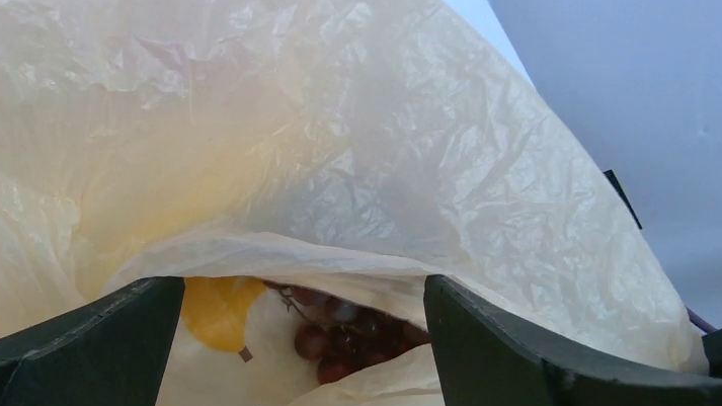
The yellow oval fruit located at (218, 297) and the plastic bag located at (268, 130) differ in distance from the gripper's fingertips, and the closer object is the yellow oval fruit.
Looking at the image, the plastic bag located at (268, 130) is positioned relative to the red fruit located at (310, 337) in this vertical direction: up.
